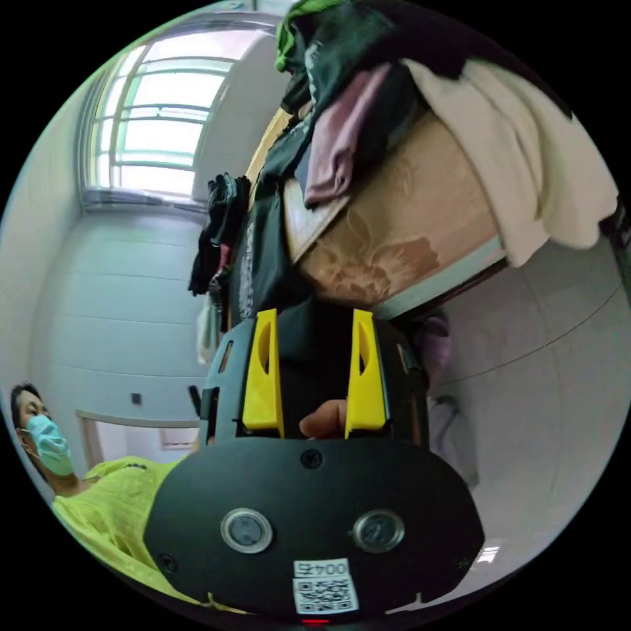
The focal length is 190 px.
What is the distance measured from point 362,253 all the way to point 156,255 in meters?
2.833

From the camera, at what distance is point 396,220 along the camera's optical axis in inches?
7.40

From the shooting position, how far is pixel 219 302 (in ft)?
3.318

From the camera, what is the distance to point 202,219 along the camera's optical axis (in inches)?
91.82

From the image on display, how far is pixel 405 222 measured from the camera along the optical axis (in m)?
0.185

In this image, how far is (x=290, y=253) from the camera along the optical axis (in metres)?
0.319

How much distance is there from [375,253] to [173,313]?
2360mm

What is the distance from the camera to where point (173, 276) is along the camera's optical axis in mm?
1900

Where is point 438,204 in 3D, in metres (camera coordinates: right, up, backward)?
(0.134, 0.132, -0.155)

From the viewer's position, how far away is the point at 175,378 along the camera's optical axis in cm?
160.4

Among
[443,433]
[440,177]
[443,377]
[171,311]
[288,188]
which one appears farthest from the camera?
[171,311]

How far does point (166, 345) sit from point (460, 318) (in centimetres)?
246.7

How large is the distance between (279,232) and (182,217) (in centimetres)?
309.1

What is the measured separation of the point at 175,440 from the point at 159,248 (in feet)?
7.956

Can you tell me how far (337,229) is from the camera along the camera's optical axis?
226 mm

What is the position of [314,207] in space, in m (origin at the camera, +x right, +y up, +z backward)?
(-0.005, 0.181, -0.258)

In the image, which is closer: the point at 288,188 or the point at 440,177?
the point at 440,177

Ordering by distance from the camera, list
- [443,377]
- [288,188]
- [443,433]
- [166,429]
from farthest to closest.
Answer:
[166,429] → [443,377] → [443,433] → [288,188]

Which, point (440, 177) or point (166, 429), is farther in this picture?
point (166, 429)

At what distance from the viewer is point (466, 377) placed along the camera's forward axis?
526 mm

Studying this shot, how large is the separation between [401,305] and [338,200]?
23.5cm

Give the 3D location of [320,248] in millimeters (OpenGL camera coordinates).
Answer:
(3, 107, -256)
